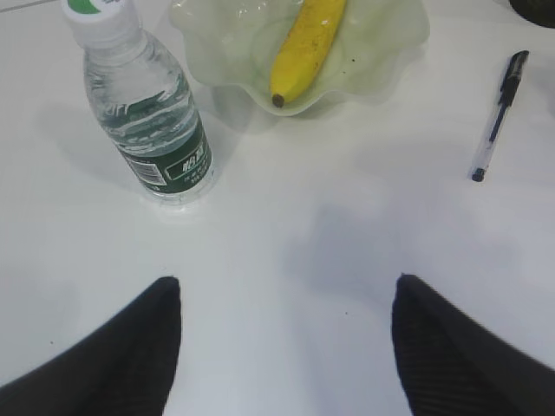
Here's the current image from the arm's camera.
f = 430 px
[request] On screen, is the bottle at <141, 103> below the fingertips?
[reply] No.
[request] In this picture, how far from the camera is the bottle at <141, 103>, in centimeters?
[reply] 23.7 cm.
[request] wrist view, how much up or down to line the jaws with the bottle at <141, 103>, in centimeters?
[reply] 3.4 cm up.
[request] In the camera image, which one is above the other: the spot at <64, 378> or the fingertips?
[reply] The fingertips.
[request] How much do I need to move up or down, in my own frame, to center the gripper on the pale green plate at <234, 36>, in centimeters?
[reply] 6.6 cm up.
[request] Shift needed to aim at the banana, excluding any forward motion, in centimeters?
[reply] 1.9 cm right and 5.8 cm up.
